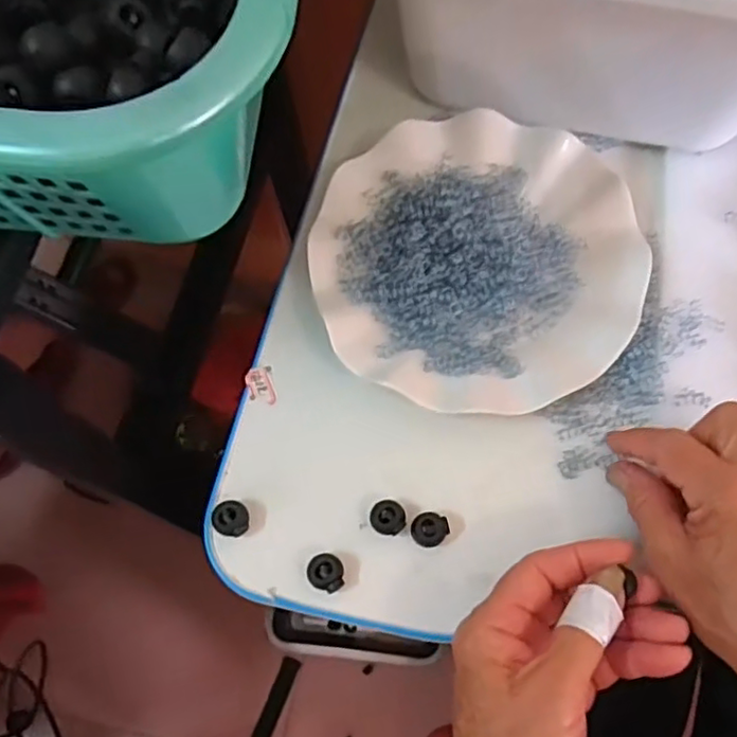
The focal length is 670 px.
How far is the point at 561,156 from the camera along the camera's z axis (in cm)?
40.0

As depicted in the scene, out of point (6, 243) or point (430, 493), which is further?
point (430, 493)

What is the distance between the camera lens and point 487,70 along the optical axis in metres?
0.406

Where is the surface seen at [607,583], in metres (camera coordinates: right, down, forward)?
(0.106, 0.096, 0.280)

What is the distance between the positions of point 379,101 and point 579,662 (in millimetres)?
353

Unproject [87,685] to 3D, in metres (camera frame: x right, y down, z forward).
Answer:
(-0.382, 0.437, 0.921)

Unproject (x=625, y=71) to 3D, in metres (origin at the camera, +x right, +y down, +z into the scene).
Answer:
(0.144, -0.164, 0.379)

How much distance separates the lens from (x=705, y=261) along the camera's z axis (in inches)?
14.93

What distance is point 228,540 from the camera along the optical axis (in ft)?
1.124

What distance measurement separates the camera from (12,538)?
3.537ft

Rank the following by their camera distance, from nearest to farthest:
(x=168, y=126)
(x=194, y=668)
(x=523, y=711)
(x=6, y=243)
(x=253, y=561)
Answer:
1. (x=168, y=126)
2. (x=523, y=711)
3. (x=6, y=243)
4. (x=253, y=561)
5. (x=194, y=668)

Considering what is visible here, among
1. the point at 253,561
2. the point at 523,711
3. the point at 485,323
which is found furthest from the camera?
the point at 485,323

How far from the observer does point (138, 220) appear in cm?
27.1

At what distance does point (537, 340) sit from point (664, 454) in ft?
0.326

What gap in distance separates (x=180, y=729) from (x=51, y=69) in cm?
87.2

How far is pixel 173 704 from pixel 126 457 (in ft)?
1.875

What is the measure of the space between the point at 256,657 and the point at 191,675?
90mm

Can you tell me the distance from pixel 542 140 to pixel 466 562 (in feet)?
0.826

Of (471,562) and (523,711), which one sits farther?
(471,562)

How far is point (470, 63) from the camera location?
0.407 metres

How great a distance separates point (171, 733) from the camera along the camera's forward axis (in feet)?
2.873

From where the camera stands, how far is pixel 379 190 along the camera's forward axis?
1.322ft
